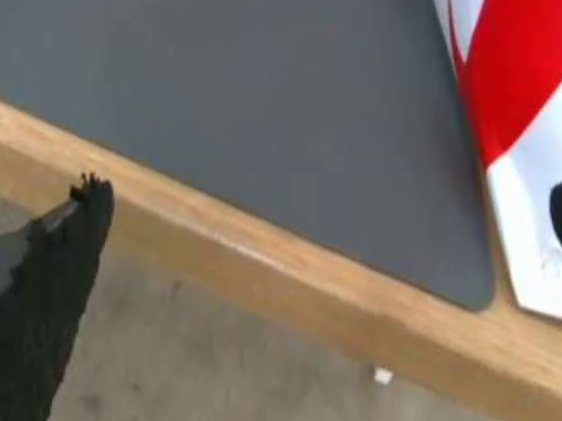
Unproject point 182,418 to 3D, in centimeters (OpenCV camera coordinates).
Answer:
(-18.3, 29.1, 101.0)

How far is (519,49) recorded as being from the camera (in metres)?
0.215

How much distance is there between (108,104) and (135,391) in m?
0.862

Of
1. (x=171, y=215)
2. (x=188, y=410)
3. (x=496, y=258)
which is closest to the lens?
(x=171, y=215)

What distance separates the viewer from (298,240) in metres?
0.209

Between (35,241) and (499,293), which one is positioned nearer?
(35,241)

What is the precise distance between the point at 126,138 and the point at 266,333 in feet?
3.255

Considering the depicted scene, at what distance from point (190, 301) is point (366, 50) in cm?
90.6

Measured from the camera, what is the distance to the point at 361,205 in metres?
0.232

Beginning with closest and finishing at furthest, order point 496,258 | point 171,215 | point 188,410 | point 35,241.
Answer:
point 35,241 → point 171,215 → point 496,258 → point 188,410

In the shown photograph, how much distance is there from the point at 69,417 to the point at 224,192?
0.853 meters

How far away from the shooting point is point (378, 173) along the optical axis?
0.249 m

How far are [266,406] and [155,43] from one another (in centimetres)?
90.7

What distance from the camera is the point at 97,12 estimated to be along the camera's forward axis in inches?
9.69

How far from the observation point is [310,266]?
8.02 inches

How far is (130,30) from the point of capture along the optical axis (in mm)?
247

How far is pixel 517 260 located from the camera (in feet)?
0.734

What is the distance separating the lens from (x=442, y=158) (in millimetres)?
273

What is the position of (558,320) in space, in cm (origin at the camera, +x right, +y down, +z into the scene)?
(11.9, 3.5, 22.9)

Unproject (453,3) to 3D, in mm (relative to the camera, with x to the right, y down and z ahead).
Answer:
(89, -81, 275)

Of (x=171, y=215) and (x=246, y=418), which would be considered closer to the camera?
(x=171, y=215)

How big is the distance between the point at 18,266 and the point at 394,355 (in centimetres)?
15.4

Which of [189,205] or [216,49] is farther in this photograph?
[216,49]
